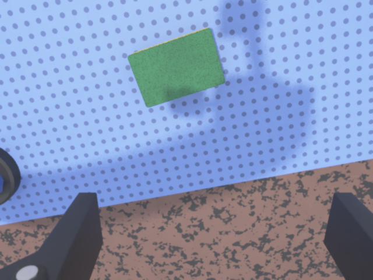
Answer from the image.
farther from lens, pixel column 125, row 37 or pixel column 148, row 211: pixel column 148, row 211
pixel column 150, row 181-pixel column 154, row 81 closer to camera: pixel column 154, row 81
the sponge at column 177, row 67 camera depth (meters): 0.340
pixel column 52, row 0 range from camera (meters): 0.344
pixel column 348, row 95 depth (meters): 0.382
